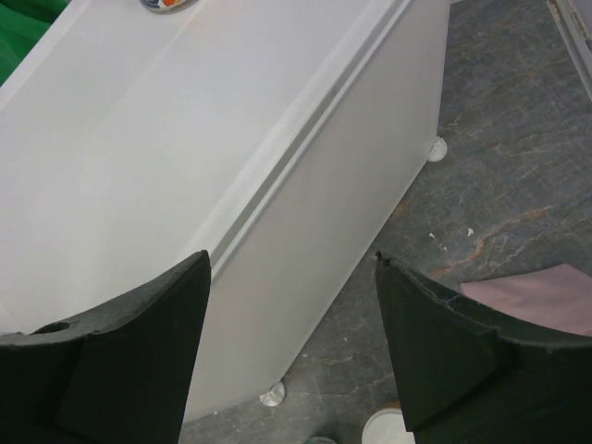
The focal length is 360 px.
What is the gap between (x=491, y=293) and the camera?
417mm

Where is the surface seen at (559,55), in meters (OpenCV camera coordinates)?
(0.370, -0.235, 0.502)

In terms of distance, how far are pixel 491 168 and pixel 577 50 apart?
8.30 inches

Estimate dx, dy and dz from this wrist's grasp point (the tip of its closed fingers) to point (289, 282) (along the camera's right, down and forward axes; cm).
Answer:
(-0.4, 3.6, 17.3)

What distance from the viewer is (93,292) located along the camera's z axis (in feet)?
0.777

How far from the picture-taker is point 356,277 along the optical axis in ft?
1.620

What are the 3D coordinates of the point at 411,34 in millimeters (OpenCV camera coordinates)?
(83, -136, 259)

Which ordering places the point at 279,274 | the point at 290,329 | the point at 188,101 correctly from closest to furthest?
the point at 188,101 → the point at 279,274 → the point at 290,329

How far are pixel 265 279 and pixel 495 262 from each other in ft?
1.055

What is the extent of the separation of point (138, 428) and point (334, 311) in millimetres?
421

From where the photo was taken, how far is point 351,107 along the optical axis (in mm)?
245

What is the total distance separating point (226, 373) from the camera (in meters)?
0.312

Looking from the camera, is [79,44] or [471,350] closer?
[471,350]

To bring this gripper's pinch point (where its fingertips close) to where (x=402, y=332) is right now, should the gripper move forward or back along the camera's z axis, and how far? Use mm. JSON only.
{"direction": "back", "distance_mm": 36}

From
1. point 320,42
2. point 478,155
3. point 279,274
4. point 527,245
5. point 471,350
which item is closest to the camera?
point 471,350

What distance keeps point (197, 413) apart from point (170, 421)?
233 mm

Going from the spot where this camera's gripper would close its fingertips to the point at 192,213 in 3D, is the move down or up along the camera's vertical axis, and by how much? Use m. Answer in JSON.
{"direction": "up", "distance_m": 0.023}

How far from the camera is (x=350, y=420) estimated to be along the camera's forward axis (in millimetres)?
443

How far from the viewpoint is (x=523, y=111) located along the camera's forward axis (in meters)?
0.494

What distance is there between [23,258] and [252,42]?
23.3cm

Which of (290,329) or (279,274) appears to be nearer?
(279,274)

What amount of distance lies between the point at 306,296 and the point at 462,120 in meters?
0.346

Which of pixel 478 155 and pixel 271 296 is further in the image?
pixel 478 155

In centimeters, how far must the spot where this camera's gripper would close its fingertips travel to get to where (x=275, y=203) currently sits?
8.7

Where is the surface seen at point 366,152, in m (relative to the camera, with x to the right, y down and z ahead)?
(0.061, -0.061, 0.310)

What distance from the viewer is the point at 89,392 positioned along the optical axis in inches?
2.45

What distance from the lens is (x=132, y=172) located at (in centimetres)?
26.0
